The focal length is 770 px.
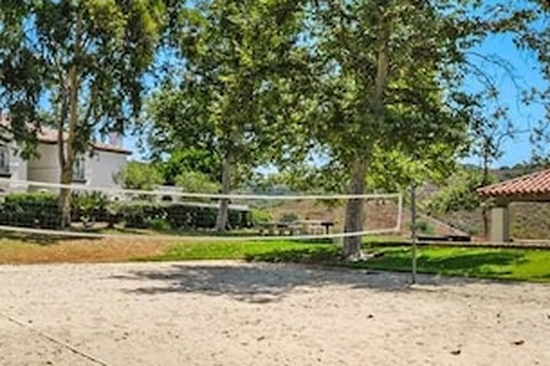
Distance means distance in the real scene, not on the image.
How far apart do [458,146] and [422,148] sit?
1.01 metres

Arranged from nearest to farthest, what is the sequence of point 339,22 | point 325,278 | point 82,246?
point 325,278, point 339,22, point 82,246

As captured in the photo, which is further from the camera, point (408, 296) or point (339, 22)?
point (339, 22)

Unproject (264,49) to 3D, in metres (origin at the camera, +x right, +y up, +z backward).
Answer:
(-0.28, 3.36, -19.24)

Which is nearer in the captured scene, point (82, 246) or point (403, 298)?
point (403, 298)

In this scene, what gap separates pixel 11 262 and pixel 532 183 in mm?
14874

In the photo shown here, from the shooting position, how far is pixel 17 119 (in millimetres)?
24795

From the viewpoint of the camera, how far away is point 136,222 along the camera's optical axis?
33.5 metres

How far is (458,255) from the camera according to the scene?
18562 millimetres

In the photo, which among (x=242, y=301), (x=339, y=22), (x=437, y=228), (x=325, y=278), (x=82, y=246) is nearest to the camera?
(x=242, y=301)

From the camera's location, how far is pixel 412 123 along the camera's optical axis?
1705 centimetres

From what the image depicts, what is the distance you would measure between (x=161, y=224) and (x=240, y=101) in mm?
16030

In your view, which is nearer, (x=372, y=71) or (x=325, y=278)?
(x=325, y=278)

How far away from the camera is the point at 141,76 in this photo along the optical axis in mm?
27813

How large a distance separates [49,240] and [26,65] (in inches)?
227

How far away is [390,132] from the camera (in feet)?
55.1

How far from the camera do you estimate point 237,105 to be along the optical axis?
1918 centimetres

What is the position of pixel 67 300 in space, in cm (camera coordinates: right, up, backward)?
(-305, -172, -1117)

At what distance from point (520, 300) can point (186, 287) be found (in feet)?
17.7

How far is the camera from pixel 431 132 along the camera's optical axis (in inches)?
681

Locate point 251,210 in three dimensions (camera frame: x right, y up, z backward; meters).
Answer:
(-1.24, -1.40, -39.85)

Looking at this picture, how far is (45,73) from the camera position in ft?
83.6

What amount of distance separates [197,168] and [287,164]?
32.7 meters
